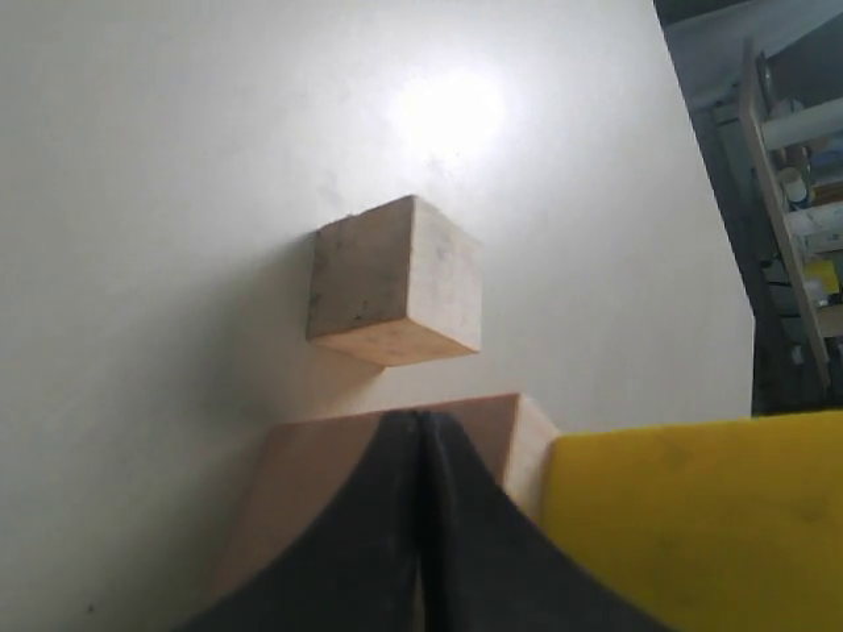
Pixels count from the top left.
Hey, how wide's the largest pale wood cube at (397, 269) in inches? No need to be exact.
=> 2in.
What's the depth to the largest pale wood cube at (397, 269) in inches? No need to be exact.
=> 7in.
